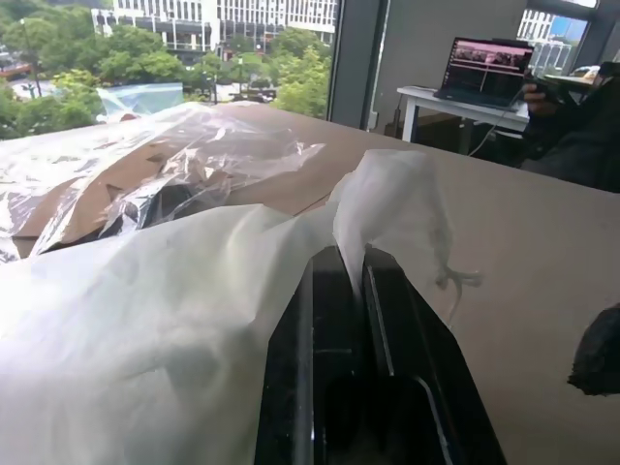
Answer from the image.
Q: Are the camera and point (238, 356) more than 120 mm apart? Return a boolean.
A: False
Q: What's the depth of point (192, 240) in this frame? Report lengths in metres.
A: About 0.118 m.
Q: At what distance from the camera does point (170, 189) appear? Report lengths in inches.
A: About 12.3 in.
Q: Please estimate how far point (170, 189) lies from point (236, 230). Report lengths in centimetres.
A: About 21.5 cm.
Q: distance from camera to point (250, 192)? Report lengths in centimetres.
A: About 38.5 cm.
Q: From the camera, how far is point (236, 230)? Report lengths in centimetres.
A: About 12.1 cm.
